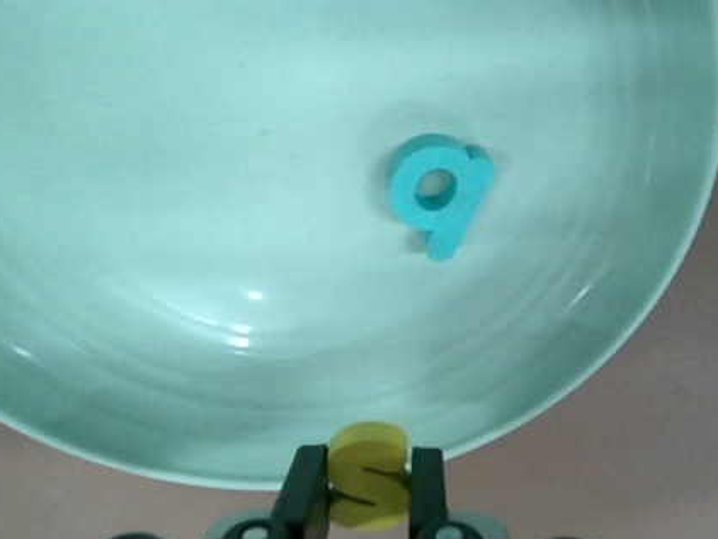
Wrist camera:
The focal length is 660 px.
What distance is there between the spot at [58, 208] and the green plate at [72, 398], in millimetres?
About 55 mm.

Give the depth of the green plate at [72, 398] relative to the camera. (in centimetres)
About 18.9 cm.

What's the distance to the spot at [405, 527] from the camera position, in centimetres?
About 26.2 cm.

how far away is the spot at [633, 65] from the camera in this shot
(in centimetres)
About 14.2 cm.

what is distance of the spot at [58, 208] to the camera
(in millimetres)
About 168 mm.

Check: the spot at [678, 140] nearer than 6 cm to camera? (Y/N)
N.

